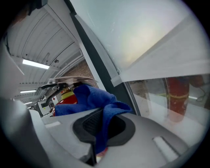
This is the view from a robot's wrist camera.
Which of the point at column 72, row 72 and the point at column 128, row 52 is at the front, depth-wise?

point at column 128, row 52

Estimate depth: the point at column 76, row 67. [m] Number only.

2.46

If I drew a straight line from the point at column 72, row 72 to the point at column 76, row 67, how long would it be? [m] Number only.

0.34

